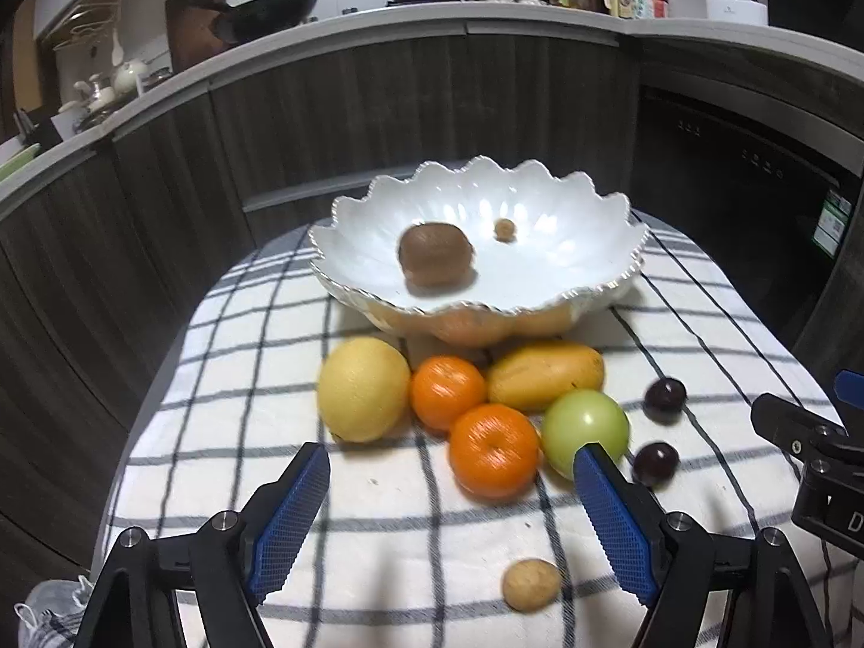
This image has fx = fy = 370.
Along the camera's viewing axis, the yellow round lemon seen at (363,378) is 19 cm out.
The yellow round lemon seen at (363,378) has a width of 5 cm.
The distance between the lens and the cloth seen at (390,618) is 14 cm.
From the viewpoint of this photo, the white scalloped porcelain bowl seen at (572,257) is 33 cm away.
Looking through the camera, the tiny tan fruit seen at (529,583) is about 13 cm away.
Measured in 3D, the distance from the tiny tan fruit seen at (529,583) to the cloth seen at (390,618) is 7 cm.
